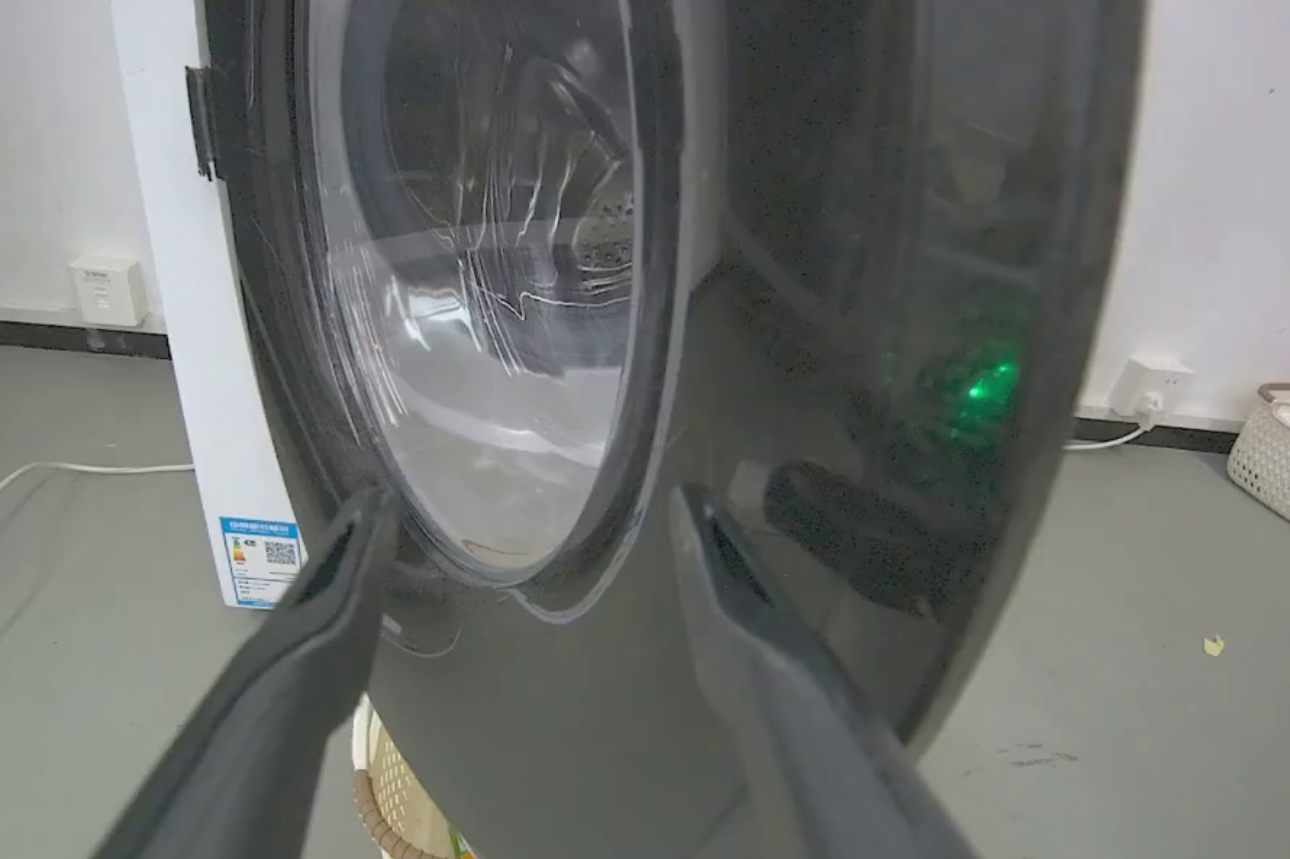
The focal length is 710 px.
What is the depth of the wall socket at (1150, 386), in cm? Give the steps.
Real size: about 10.6 cm
Edges: (1134, 419), (1166, 357)
Apparent size = sqrt((1166 - 1134)^2 + (419 - 357)^2) = 70 px
Depth = focal length * real size / apparent size = 710 * 10.6 / 70 = 107.5 cm
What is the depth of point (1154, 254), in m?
1.011
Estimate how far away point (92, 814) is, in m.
0.541
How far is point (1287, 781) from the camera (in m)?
0.653
